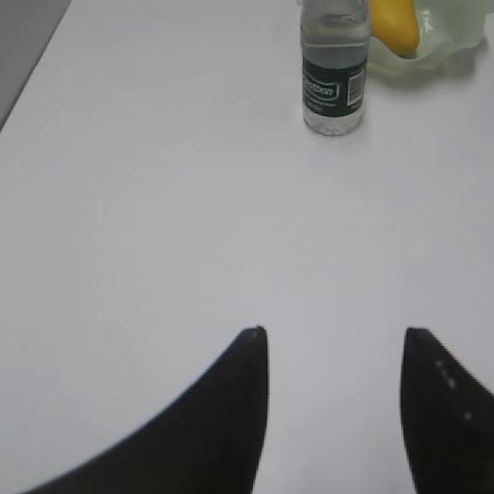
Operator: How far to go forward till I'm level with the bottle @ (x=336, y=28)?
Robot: 34.0 cm
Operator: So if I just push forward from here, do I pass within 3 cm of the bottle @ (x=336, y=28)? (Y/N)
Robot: N
